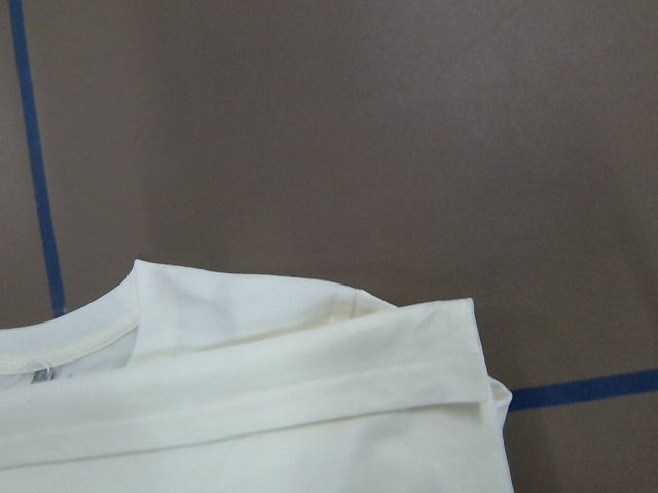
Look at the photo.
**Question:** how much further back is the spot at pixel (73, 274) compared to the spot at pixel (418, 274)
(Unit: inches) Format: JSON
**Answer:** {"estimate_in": 2.0}

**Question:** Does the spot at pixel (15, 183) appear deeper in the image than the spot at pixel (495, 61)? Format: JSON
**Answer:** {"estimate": true}

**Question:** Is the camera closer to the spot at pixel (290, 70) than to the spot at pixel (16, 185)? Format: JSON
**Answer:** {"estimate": true}

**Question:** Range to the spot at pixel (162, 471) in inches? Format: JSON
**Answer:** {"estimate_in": 10.5}

